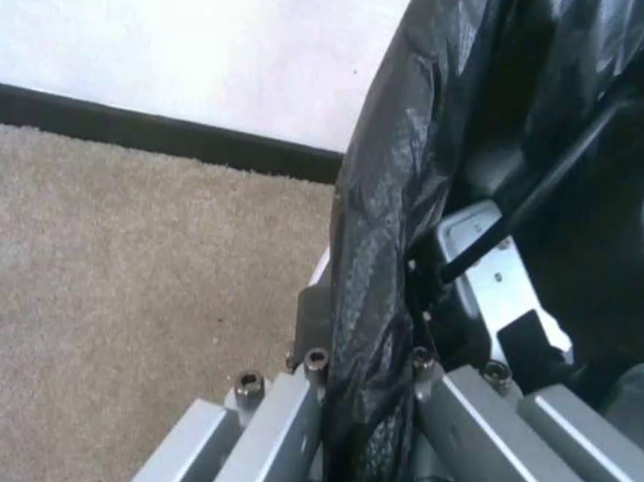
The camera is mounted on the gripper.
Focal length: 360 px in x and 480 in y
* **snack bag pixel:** not visible
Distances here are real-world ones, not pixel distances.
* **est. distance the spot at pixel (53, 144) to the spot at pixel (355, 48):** 44 cm
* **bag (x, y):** (382, 274)
